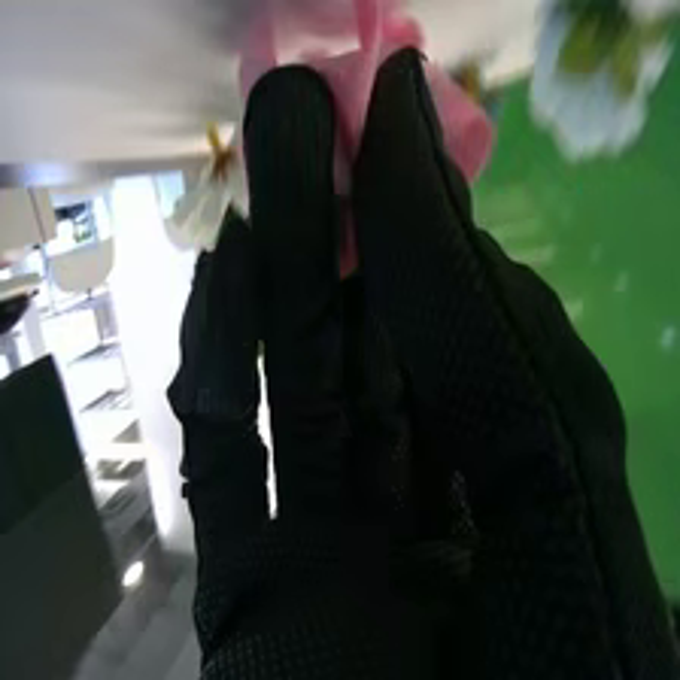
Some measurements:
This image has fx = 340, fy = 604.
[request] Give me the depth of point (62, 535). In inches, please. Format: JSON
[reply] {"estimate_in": 26.8}
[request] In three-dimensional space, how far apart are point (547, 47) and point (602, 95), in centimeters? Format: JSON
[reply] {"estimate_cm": 2.4}
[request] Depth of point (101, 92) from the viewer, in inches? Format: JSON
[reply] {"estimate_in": 3.9}
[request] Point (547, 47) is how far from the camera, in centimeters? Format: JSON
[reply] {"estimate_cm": 14.3}
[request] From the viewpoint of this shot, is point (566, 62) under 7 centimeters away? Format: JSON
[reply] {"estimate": false}
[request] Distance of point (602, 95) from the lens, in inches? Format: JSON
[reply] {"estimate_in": 5.3}
